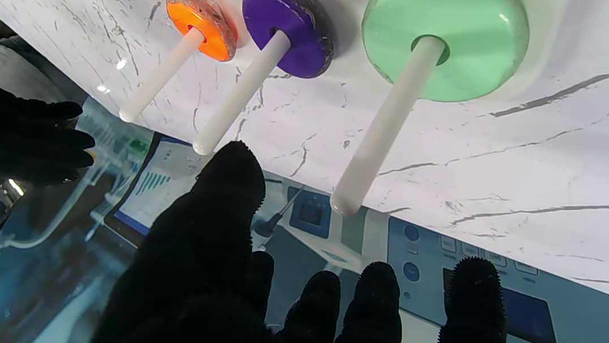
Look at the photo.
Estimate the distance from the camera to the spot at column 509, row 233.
245mm.

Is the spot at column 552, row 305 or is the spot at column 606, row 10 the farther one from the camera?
The spot at column 552, row 305.

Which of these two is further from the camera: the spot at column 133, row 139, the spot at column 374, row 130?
The spot at column 133, row 139.

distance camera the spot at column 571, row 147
156mm.

